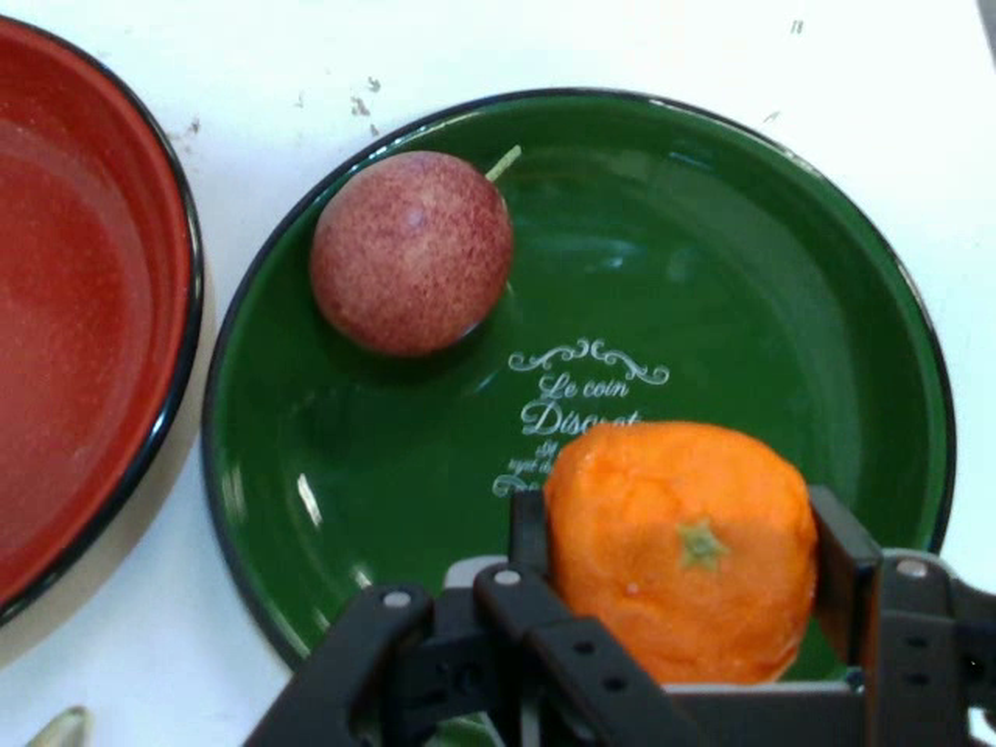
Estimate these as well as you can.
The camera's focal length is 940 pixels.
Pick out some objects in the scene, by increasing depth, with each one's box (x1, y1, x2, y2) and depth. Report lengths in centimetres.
1. green plate: [202, 89, 954, 665]; 32.6 cm
2. red plate: [0, 19, 202, 622]; 33.3 cm

